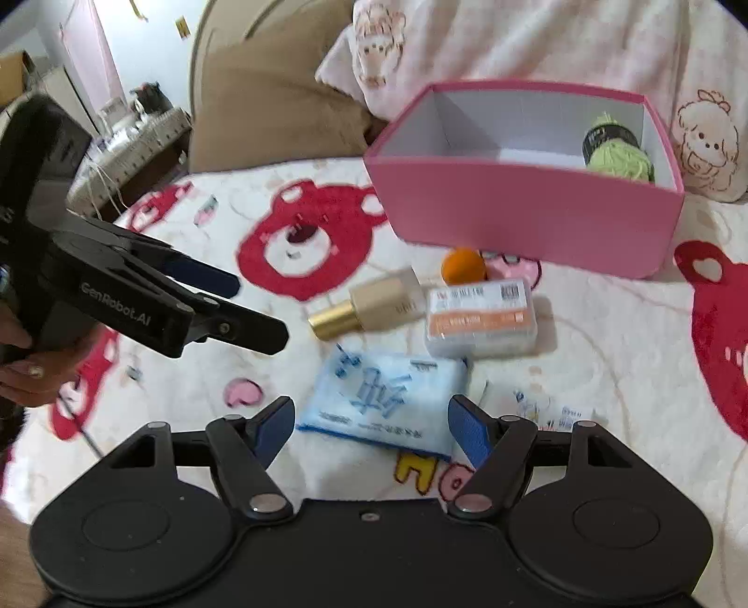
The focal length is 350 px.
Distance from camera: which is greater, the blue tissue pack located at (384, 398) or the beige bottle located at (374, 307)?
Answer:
the beige bottle
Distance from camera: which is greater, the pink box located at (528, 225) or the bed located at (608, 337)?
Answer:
the pink box
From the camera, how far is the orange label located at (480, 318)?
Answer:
25.7 cm
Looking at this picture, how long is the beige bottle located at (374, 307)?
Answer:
11.3 cm
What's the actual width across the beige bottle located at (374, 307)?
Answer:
4.6 cm
